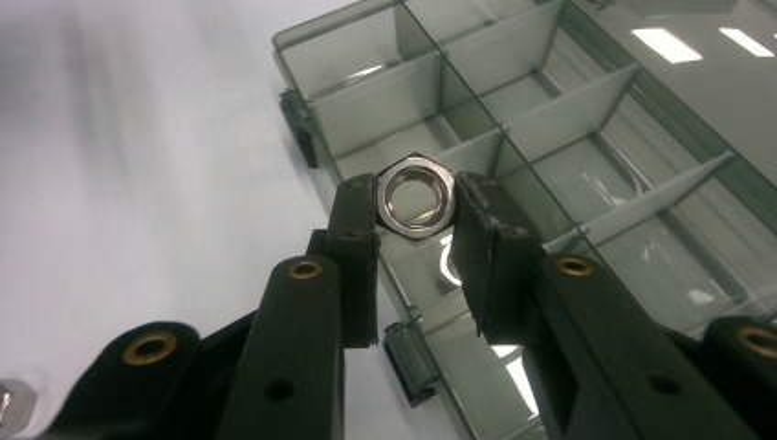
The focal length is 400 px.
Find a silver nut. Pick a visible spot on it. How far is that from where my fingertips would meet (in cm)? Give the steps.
Where the fingertips would meet: pixel (419, 250), depth ≈ 11.2 cm
Silver nut: pixel (418, 169), depth ≈ 9.0 cm
Forward = object depth − fingertip depth = 9.0 − 11.2 = -2.2 cm
Right of the fingertips ≈ -0.2 cm
Down from the fingertips ≈ -2.0 cm
Distance = √(forward² + right² + down²) = √((-2.2)² + (-0.2)² + (-2.0)²) = 3.0 cm
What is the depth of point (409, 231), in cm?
8.7
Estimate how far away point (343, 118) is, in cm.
17.9
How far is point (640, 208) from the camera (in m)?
0.14
